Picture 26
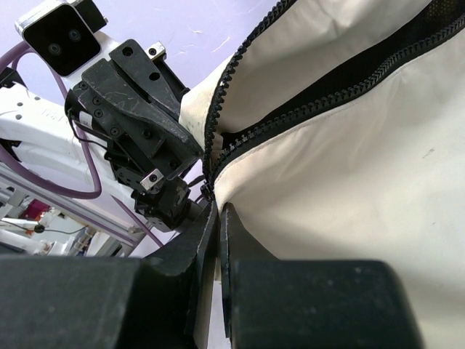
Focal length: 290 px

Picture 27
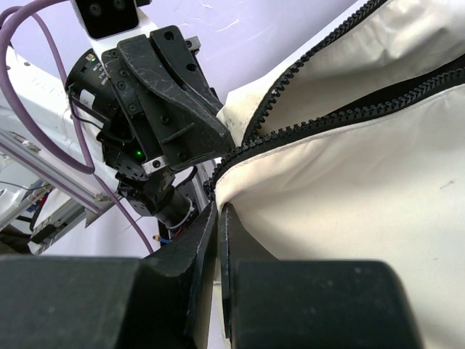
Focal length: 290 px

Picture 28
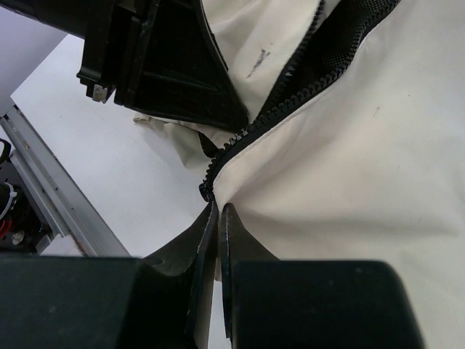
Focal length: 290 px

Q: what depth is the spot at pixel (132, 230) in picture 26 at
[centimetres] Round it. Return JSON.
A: {"value_cm": 82}
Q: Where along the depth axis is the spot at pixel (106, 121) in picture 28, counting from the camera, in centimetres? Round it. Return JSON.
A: {"value_cm": 41}
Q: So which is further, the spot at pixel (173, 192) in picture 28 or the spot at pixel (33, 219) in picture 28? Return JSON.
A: {"value": "spot at pixel (33, 219) in picture 28"}
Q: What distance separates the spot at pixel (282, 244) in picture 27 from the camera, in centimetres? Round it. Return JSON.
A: {"value_cm": 15}
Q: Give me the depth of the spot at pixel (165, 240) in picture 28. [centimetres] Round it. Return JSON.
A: {"value_cm": 29}
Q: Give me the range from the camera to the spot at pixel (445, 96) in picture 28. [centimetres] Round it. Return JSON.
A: {"value_cm": 22}
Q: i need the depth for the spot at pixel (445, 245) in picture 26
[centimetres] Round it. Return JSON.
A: {"value_cm": 16}
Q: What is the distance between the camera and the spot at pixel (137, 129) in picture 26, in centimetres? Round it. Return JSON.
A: {"value_cm": 21}
